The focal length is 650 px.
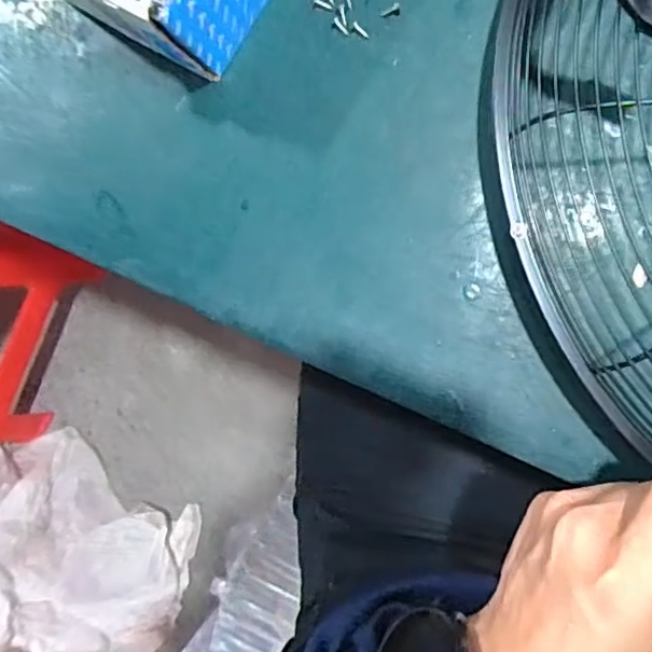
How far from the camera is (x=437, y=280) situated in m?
0.325

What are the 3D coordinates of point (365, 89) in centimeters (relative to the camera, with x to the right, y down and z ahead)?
(2.1, -12.4, 32.8)

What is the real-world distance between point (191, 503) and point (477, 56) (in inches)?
39.74

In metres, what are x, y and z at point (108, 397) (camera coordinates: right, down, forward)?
(-0.358, 0.110, 1.213)

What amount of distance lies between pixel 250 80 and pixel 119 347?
3.089 ft

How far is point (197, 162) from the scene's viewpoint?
345 mm

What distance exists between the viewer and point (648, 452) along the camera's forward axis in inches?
11.88

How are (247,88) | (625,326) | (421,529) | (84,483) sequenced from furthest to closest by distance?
(84,483), (421,529), (247,88), (625,326)

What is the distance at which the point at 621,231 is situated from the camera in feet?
0.995

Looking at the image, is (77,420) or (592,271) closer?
(592,271)

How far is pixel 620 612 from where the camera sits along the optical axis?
0.229 m

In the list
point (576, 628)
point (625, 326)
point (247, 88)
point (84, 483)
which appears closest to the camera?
point (576, 628)

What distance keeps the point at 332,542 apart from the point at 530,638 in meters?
0.226

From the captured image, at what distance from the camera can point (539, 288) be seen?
313 millimetres

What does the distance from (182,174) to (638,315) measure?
9.62 inches

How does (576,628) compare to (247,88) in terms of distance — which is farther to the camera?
(247,88)

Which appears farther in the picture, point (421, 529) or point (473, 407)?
point (421, 529)

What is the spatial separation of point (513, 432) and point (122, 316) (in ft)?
3.270

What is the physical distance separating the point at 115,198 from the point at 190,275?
0.058 metres

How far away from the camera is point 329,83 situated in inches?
13.05

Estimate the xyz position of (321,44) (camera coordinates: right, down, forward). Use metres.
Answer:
(-0.002, -0.147, 0.327)

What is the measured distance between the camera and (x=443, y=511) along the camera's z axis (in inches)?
18.22

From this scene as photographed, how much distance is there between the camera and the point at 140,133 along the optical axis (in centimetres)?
35.0
